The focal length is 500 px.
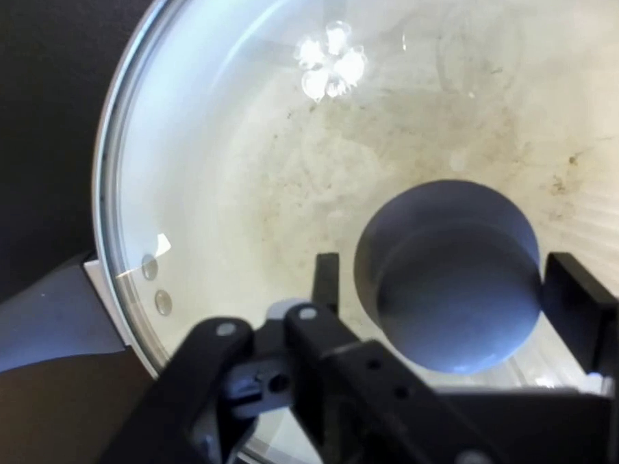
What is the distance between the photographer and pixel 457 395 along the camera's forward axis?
0.096 meters

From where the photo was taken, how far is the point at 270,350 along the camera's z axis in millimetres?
117

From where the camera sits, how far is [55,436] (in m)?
0.341

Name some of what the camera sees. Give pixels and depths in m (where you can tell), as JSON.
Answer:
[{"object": "dark knob", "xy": [459, 307], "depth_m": 0.152}, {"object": "pan handle", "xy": [41, 327]}, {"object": "lid", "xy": [296, 157], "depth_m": 0.253}]

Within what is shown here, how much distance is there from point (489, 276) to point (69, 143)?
22.5cm

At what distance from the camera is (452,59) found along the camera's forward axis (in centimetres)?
23.0

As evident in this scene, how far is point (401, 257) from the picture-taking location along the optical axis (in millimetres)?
156

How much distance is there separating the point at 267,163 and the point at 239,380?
0.157m

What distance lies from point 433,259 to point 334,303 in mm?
40

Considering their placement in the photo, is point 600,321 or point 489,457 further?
point 600,321

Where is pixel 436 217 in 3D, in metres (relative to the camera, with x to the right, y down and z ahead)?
(0.041, -0.005, 0.158)

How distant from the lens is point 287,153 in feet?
0.827

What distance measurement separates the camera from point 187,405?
0.092m

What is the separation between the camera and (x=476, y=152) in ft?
0.789

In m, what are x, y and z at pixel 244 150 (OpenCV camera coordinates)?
(-0.031, -0.039, 0.248)

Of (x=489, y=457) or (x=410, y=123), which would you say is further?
(x=410, y=123)

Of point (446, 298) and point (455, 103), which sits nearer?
point (446, 298)

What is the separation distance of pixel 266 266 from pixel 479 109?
133 millimetres
